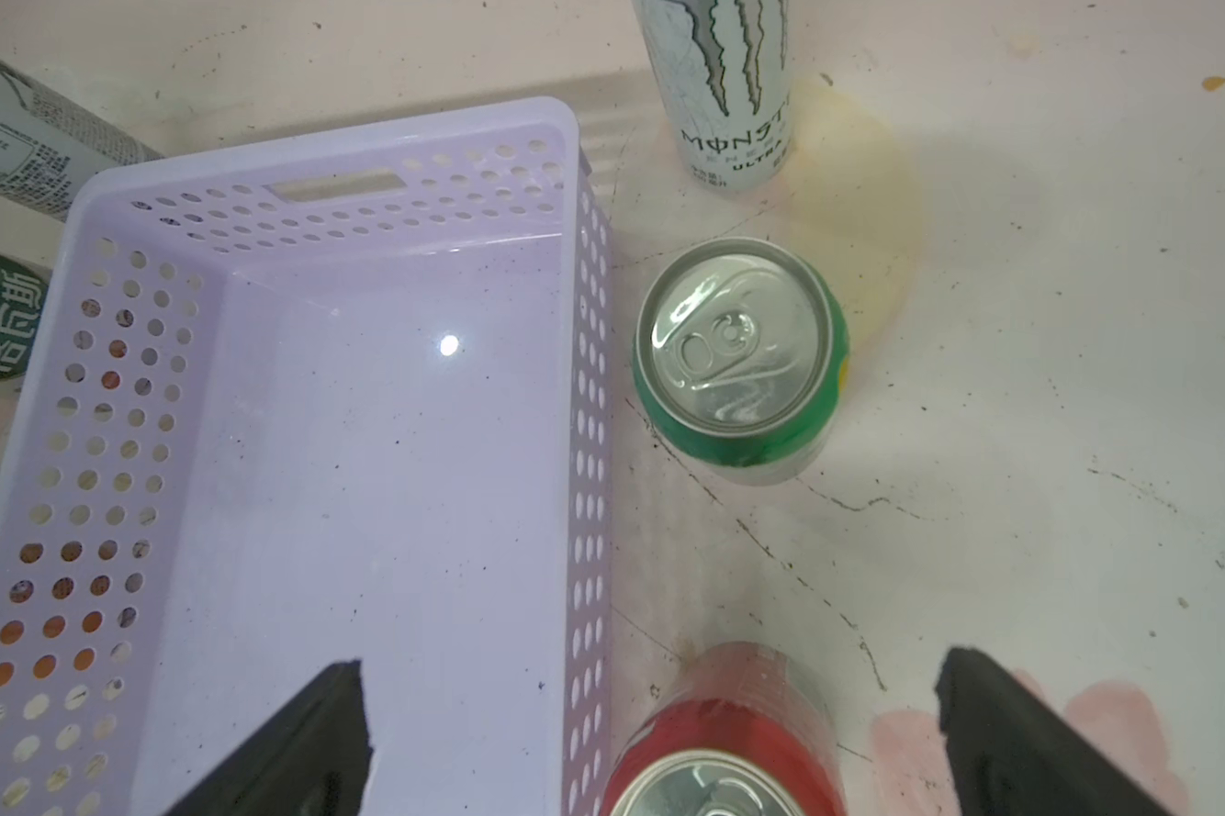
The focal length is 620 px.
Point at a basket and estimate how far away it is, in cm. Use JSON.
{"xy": [305, 463], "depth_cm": 32.2}
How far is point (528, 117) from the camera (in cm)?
24.8
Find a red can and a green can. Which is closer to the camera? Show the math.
Red can: at (727, 807), depth ≈ 14.4 cm
Green can: at (740, 344), depth ≈ 17.3 cm
Compare the depths: 14.4 < 17.3
Answer: red can
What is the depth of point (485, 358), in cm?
31.5
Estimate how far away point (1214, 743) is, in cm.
21.5
